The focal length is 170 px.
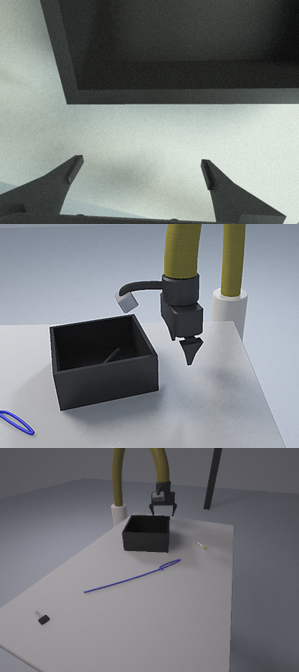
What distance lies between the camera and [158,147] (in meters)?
0.176

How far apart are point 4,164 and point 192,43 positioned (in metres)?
0.241

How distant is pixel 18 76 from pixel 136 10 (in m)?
0.118

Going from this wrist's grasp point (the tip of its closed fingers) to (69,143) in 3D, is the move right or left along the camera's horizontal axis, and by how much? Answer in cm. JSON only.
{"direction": "left", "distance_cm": 7.8}

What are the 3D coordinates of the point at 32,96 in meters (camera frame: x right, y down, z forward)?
(-0.109, -0.014, 0.162)

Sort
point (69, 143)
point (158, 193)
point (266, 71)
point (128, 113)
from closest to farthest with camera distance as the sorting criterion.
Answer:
point (266, 71) < point (128, 113) < point (69, 143) < point (158, 193)

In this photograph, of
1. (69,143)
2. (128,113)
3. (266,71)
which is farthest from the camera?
(69,143)

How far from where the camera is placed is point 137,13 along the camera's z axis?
0.405ft

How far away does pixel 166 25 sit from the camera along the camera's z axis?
12.5 cm

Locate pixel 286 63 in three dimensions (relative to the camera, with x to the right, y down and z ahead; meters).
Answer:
(0.088, -0.031, 0.112)

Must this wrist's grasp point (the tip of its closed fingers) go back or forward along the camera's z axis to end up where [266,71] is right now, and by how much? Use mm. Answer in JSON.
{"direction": "back", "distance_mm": 23}

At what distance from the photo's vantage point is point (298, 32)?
0.398 ft

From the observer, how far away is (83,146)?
0.600 ft

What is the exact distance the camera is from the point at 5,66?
0.496 ft

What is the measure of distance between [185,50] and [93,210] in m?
1.523

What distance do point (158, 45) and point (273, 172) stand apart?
0.562 feet

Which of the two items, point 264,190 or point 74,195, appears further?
point 74,195

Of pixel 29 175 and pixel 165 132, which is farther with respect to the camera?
pixel 29 175

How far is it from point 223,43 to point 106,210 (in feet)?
4.922

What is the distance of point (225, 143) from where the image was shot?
169 millimetres

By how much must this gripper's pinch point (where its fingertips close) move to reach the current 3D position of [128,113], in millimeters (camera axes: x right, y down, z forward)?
(-14, -32, 43)

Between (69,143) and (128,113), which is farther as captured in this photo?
(69,143)

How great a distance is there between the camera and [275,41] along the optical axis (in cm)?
12.5

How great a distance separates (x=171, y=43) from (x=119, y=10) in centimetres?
4.4

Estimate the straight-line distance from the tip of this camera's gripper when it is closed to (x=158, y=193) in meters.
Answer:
0.107

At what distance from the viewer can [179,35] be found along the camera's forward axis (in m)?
0.128

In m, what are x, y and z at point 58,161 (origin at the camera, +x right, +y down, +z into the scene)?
(-0.101, 0.056, 0.195)
